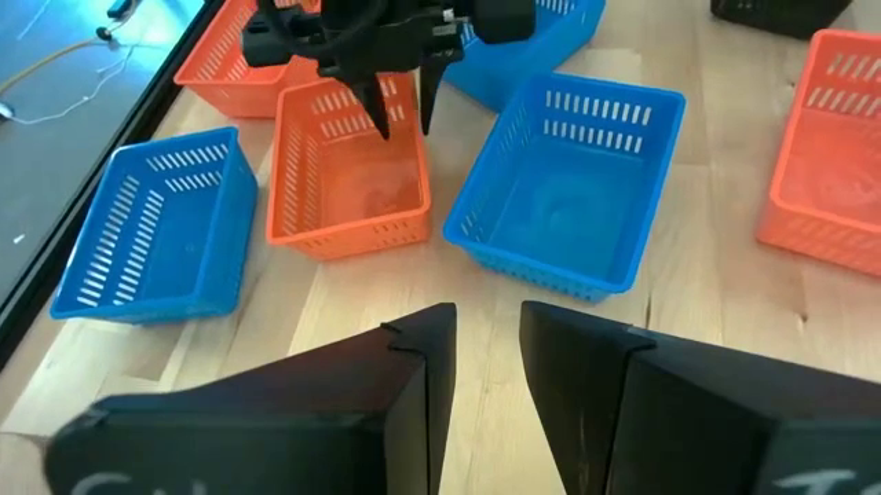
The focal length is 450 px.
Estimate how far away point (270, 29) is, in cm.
26.5
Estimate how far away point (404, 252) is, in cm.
34.8
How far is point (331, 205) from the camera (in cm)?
38.3
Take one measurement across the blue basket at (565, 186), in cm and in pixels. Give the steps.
Actual size ≈ 11.9 cm
Edge pixels: (480, 148), (658, 204)
Apparent size = √((658 - 480)² + (204 - 148)²) = 187 px
